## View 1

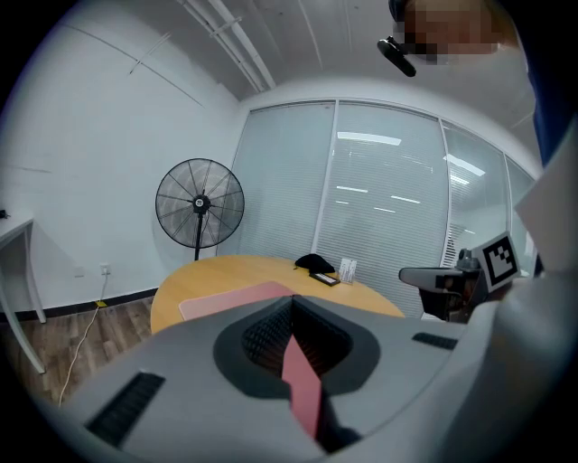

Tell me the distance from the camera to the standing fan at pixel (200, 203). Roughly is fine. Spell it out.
One hundred one centimetres.

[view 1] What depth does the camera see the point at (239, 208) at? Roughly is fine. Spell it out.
One hundred seventeen centimetres.

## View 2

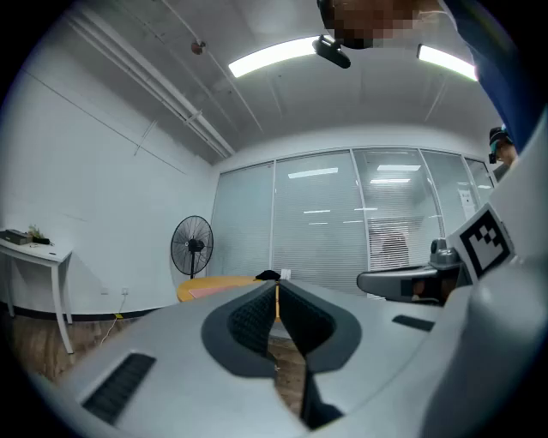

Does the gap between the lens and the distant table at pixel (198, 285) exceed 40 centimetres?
Yes.

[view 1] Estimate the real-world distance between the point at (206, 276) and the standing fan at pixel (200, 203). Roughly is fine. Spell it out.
Eighty-one centimetres.

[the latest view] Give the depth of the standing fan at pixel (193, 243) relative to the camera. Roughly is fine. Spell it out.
One hundred forty-seven centimetres.

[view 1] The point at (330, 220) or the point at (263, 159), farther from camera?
The point at (263, 159).

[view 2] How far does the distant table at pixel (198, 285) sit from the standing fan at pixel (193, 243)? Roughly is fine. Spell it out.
Eighty-seven centimetres.

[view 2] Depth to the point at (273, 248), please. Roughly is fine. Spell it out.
One hundred fifty centimetres.

